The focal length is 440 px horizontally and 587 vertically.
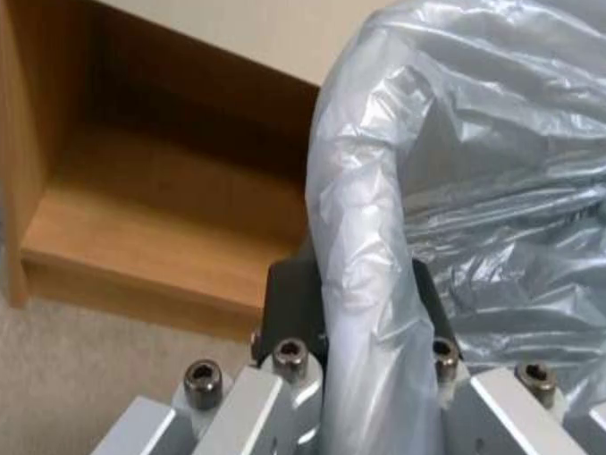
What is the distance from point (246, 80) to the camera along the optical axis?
26.21 inches

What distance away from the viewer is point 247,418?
0.077 m

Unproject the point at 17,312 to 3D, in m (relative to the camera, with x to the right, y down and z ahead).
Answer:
(-0.298, 0.066, 0.448)

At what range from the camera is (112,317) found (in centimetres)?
48.3

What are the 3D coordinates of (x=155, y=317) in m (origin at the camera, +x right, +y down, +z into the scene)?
(-0.168, 0.077, 0.492)

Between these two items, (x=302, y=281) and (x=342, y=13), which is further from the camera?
(x=342, y=13)

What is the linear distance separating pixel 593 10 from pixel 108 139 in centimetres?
52.6

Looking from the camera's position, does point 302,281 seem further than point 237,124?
No

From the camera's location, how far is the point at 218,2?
12.41 inches

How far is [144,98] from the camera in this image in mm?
623

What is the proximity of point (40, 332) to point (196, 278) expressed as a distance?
0.164m

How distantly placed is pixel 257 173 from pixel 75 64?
9.62 inches

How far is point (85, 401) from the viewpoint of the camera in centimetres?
42.2

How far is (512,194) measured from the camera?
15.9 cm

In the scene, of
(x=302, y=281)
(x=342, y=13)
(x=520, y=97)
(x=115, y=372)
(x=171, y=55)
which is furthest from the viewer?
(x=171, y=55)

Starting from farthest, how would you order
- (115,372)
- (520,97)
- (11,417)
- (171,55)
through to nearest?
(171,55) > (115,372) > (11,417) > (520,97)

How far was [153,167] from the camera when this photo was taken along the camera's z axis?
548 mm

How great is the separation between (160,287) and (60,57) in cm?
20.2

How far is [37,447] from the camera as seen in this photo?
383mm

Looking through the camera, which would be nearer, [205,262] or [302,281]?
[302,281]

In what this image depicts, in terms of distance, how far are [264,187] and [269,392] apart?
53.1 centimetres

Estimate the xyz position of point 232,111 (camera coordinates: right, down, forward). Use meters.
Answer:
(-0.110, -0.136, 0.684)
